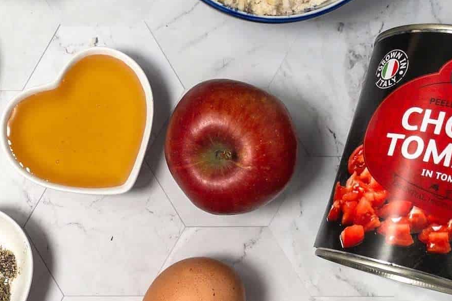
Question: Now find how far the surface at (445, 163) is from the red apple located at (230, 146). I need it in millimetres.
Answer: 100 mm.

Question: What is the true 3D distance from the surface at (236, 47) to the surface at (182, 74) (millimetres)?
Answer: 33 mm.

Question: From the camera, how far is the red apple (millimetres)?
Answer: 432 mm.

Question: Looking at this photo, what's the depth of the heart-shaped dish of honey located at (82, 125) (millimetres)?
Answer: 472 mm.

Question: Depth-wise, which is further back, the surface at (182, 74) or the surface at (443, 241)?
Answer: The surface at (182, 74).

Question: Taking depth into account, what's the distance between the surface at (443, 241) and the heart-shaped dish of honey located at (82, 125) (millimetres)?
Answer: 192 mm.

